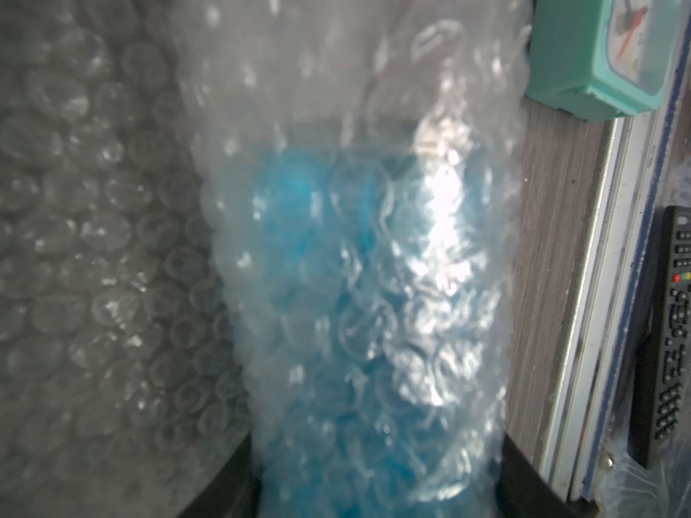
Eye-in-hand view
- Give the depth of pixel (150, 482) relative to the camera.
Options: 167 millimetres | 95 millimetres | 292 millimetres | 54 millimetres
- 95 millimetres
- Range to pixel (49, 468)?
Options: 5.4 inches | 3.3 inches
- 3.3 inches
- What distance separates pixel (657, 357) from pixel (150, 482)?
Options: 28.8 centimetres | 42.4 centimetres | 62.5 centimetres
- 28.8 centimetres
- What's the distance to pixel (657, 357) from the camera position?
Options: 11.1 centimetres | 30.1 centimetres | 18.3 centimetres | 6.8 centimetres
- 18.3 centimetres
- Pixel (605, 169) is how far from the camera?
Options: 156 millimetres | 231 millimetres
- 156 millimetres
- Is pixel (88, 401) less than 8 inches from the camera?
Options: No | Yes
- Yes
